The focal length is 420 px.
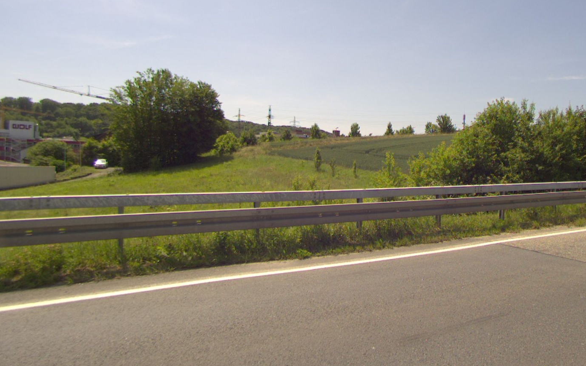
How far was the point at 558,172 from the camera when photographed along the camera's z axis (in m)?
25.1

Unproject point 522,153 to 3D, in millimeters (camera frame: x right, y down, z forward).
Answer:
(13942, -1708, 24133)

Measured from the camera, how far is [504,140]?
88.6 ft

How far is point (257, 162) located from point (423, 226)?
56494 mm

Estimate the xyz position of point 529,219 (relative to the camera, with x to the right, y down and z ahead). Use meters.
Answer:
(5.58, 0.84, 9.44)

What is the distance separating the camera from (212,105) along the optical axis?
76899mm

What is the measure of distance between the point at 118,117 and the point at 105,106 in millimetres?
3276

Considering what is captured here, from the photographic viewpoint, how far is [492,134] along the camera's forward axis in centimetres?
2677

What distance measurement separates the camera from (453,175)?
27.4m

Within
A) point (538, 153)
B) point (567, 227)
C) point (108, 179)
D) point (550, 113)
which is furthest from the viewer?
point (108, 179)

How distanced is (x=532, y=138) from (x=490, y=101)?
13.9ft

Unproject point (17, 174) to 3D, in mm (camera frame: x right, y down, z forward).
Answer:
(-41036, -1435, 67675)

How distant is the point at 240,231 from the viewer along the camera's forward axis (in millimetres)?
6920

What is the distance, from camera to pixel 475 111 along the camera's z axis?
28294 millimetres

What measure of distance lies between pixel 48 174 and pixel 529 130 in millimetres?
68777

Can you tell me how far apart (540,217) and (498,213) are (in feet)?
4.02

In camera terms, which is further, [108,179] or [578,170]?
[108,179]

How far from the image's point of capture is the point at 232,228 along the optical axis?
6.46 metres

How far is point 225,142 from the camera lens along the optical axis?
262 ft

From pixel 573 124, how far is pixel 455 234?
85.8 ft

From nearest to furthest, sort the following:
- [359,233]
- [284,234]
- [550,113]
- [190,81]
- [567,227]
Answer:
[284,234]
[359,233]
[567,227]
[550,113]
[190,81]

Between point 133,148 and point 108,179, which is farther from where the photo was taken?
point 133,148

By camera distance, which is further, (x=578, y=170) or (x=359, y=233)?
(x=578, y=170)
